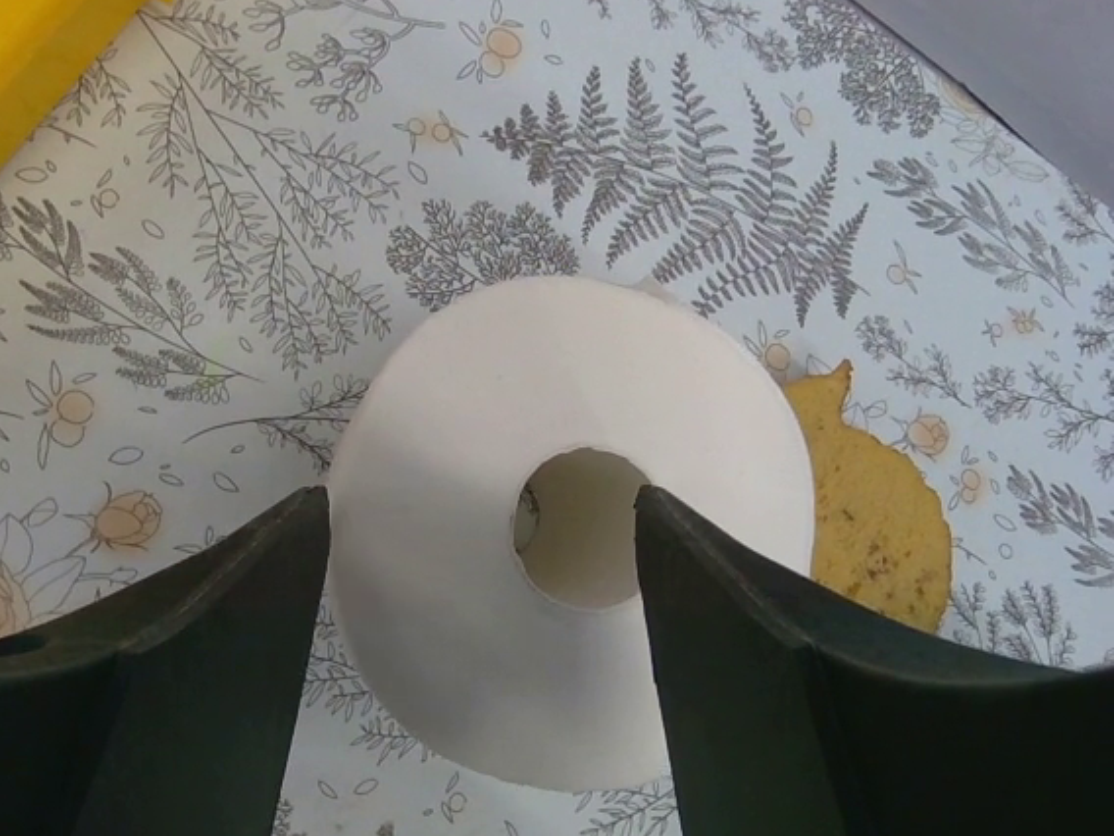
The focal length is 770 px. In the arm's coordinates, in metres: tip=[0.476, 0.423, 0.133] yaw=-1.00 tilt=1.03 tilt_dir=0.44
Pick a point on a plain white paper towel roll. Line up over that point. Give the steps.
Plain white paper towel roll: pixel (448, 536)
Going straight down, the gripper lands at: (473, 506)
Gap right in the image ≈ -0.005 m
Gap up in the image ≈ -0.005 m
Image right, in the arm's axes = (cos(yaw), sin(yaw)) = (cos(-1.00), sin(-1.00)) = (0.540, -0.841)
Image up, in the arm's axes = (-sin(yaw), cos(yaw)) = (0.841, 0.540)
Move = gap right × image right + gap up × image up = -0.005 × (0.540, -0.841) + (-0.005) × (0.841, 0.540) = (-0.007, 0.002) m
New position = tip + move = (0.476, 0.423) + (-0.007, 0.002) = (0.469, 0.425) m
Length of the move = √((-0.007)² + 0.002²) = 0.007 m
Lined up already (within 0.02 m)? 0.007 < 0.02, so yes
